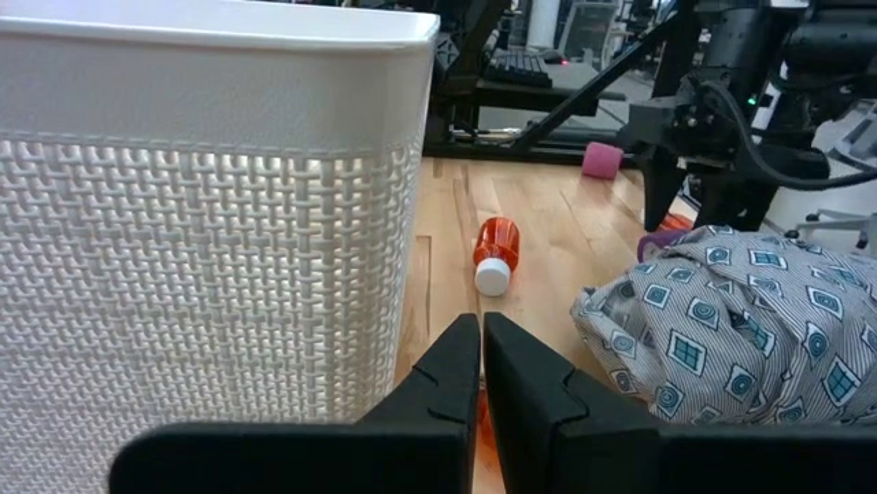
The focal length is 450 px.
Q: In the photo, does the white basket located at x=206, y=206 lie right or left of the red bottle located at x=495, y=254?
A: left
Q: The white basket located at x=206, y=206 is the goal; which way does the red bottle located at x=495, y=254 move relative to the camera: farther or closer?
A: closer
